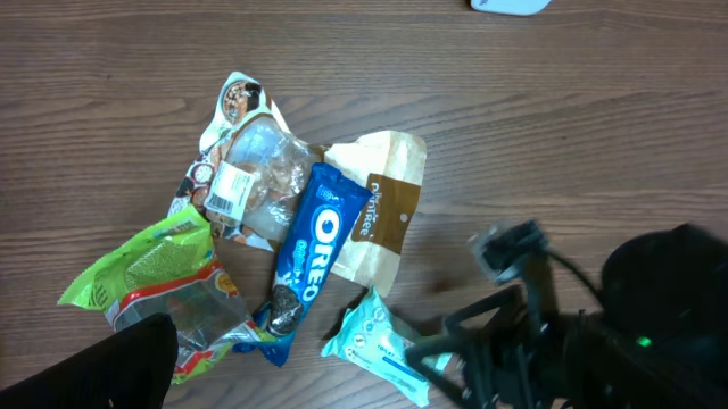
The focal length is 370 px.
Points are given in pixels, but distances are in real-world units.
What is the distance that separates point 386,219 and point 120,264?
230 millimetres

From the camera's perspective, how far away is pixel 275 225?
343 millimetres

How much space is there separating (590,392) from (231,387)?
36.7 centimetres

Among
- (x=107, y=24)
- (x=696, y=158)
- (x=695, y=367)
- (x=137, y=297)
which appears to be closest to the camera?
(x=695, y=367)

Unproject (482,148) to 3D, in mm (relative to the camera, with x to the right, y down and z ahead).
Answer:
(132, -65, 415)

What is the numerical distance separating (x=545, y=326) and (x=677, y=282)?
0.292ft

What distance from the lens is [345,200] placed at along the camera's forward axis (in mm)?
320

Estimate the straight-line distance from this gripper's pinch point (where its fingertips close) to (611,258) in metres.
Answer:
0.162

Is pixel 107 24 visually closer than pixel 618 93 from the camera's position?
Yes

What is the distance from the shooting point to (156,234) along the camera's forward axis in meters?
0.311

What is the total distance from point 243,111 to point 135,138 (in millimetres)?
121

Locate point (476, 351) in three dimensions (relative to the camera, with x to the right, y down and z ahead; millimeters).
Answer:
(72, 96, 242)

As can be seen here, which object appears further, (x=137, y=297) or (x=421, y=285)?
(x=421, y=285)

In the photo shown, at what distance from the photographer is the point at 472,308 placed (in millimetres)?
325

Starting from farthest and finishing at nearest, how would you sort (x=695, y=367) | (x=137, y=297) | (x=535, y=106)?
(x=535, y=106) → (x=137, y=297) → (x=695, y=367)

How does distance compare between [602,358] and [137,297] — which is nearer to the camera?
[602,358]

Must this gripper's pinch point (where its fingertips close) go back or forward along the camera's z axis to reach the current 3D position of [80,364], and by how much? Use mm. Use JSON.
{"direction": "back", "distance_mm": 29}

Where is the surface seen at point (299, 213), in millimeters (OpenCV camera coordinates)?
(-58, 6, 324)

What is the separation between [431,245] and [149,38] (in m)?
0.358

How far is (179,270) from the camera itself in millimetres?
324

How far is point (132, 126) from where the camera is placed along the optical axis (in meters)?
0.358

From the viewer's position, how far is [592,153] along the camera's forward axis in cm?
43.6

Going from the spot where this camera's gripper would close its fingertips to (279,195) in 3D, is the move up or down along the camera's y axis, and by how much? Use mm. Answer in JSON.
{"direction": "up", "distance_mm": 42}

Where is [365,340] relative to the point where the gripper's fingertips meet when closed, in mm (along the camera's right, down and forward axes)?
(1, 91, 247)

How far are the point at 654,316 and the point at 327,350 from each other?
28.0 centimetres

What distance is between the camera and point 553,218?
1.391ft

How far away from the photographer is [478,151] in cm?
41.4
